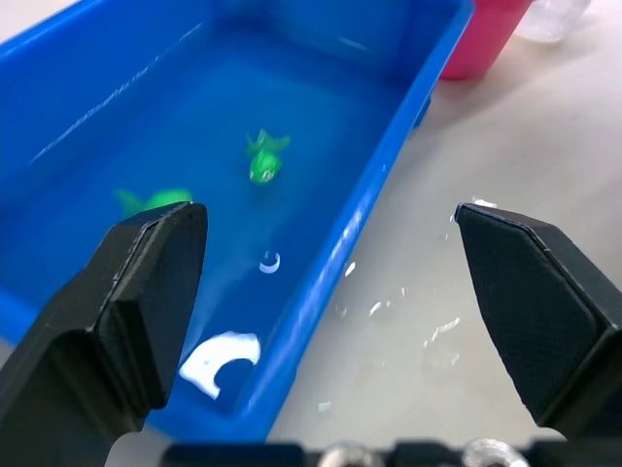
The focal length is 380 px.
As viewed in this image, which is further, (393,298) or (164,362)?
(393,298)

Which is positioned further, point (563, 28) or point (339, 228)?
point (563, 28)

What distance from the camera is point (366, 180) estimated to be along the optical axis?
0.158 meters

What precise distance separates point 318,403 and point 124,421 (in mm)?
134

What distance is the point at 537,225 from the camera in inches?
2.92

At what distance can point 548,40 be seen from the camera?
371mm

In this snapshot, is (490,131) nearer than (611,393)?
No

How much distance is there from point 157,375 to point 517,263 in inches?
2.74

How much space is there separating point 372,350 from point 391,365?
0.012 metres

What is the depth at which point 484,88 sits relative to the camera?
0.335 meters

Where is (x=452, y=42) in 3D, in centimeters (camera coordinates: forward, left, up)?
(22.1, -8.4, 11.1)

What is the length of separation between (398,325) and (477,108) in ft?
0.697

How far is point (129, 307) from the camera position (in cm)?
5.7

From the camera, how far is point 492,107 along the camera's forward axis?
1.057 feet

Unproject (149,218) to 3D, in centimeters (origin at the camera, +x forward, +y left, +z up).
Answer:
(7.4, 3.1, 0.3)

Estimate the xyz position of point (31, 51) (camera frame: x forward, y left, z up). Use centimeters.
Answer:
(18.5, 13.6, 8.8)

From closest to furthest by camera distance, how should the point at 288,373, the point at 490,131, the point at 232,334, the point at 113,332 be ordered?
the point at 113,332, the point at 288,373, the point at 232,334, the point at 490,131

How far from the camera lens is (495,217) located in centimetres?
8.3

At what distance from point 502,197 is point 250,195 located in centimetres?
17.7

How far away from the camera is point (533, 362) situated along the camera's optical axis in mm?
69

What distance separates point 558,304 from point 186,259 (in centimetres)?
7.0

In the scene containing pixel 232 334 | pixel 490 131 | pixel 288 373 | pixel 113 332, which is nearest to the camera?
pixel 113 332

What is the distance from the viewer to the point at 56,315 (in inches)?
2.14
